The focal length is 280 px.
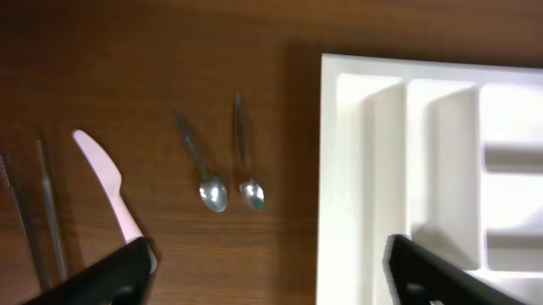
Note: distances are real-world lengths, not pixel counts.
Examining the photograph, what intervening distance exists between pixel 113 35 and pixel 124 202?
196mm

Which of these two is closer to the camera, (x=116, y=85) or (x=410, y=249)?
(x=410, y=249)

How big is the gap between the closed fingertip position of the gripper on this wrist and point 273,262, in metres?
0.23

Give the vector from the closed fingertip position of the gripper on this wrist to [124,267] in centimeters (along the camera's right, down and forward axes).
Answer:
(-4.1, -0.1, -1.8)

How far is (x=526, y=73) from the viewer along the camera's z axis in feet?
0.99

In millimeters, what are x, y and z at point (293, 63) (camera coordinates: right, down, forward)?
(26, -110, 335)

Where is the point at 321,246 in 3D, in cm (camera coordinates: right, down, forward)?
(4.8, 9.1, 27.1)

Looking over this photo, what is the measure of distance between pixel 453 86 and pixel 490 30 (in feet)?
0.46

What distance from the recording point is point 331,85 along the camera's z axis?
11.24 inches

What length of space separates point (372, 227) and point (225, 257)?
0.567ft

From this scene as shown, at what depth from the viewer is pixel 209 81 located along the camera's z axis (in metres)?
0.32

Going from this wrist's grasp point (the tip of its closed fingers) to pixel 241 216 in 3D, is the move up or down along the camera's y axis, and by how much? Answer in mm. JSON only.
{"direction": "down", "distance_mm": 38}

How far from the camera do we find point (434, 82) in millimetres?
297

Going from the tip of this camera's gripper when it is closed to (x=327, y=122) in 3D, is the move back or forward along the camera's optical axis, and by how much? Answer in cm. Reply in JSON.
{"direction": "forward", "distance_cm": 18.7}

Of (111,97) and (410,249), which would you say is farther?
(111,97)

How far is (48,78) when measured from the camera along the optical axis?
1.017 ft

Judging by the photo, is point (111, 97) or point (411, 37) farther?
point (411, 37)

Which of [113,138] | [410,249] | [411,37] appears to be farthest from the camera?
[411,37]

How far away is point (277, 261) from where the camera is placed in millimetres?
312

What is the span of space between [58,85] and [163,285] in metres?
0.25

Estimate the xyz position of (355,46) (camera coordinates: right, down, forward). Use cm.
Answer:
(10.4, -13.4, 34.3)

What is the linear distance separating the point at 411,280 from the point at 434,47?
1.192 feet

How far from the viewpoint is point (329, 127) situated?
0.28 meters

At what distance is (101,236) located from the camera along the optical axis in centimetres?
29.9

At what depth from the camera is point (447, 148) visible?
13.20 inches

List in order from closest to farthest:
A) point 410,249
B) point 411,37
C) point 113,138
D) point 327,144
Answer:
1. point 410,249
2. point 327,144
3. point 113,138
4. point 411,37

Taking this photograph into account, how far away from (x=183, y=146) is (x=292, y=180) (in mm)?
130
